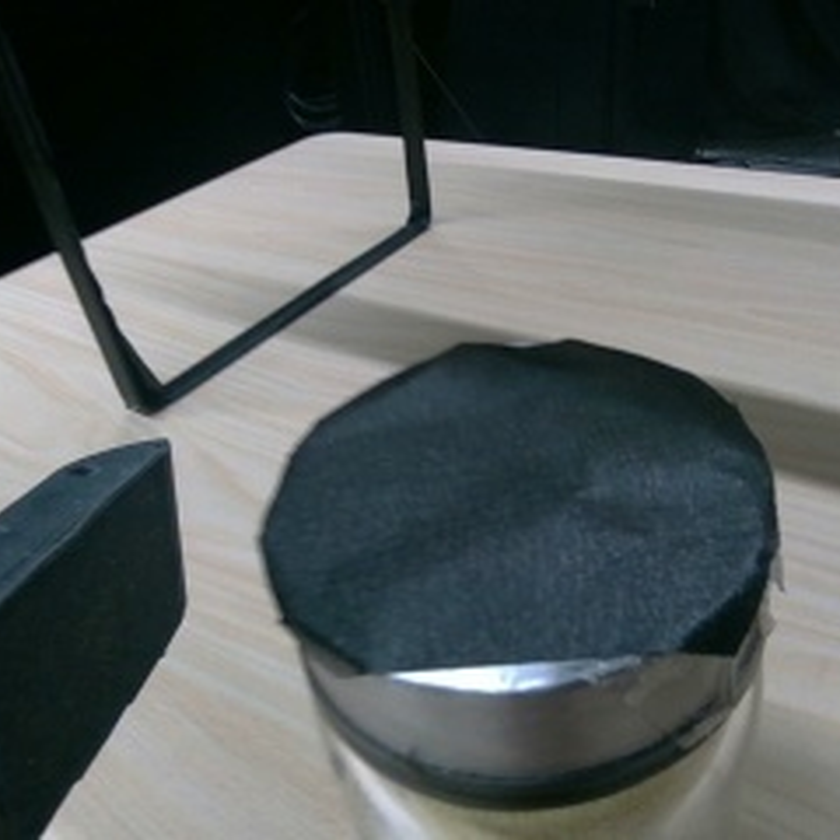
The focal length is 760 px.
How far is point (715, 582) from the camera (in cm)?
6.7
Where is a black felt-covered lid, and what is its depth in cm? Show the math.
Location: (519, 516)
Opposite edges: (269, 516), (772, 489)
Span in pixels = √((772 − 269)² + (516 − 489)²) = 504 px
Actual span ≈ 5.3 cm
Depth = focal length × actual span ÷ span in pixels = 760 × 5.3 ÷ 504 = 8.0 cm
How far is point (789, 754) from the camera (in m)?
0.163
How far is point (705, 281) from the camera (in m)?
0.340
